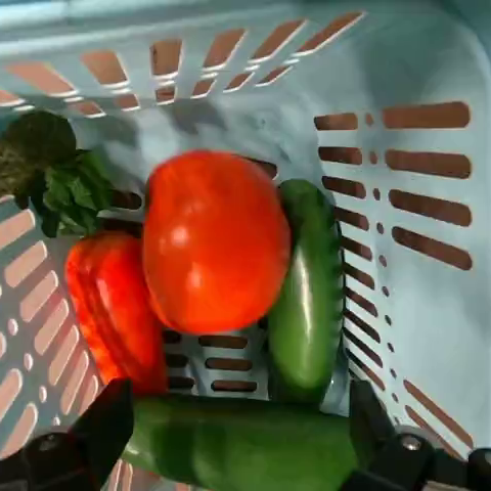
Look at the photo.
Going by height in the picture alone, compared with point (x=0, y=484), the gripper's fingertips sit higher.
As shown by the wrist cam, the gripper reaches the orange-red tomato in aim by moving up.
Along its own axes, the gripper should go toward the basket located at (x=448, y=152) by 71 mm right and 89 mm up.
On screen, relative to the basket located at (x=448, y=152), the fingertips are lower.
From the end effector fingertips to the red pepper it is 81 mm.
